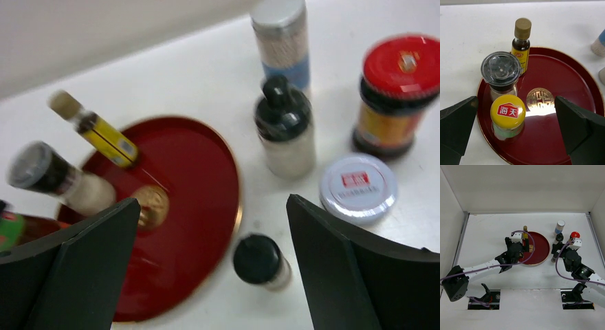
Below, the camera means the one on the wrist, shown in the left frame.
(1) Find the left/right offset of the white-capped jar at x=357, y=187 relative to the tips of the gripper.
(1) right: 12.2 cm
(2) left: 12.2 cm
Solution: 1
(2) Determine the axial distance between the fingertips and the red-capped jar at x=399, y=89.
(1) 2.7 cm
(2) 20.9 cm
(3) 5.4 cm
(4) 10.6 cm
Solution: 4
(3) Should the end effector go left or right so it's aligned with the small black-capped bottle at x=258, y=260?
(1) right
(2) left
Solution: 1
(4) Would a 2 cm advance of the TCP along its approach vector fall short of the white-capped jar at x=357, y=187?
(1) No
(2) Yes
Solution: 2
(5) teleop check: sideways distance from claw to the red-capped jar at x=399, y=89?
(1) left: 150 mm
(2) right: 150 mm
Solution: 2
